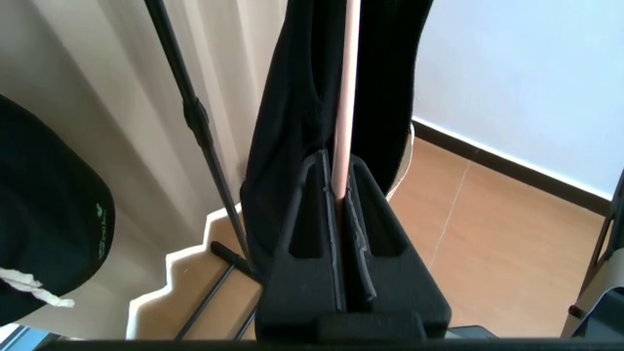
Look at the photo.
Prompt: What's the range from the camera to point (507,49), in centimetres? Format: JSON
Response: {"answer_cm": 114.1}

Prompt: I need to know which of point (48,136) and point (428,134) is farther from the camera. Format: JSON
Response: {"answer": "point (428,134)"}

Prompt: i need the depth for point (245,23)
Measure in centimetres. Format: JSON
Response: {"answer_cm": 87.6}

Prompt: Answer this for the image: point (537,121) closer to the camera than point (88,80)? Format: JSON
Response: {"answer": false}

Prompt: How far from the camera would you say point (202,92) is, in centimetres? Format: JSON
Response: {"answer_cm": 86.0}

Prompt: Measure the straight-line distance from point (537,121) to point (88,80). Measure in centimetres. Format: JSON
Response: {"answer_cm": 147.0}

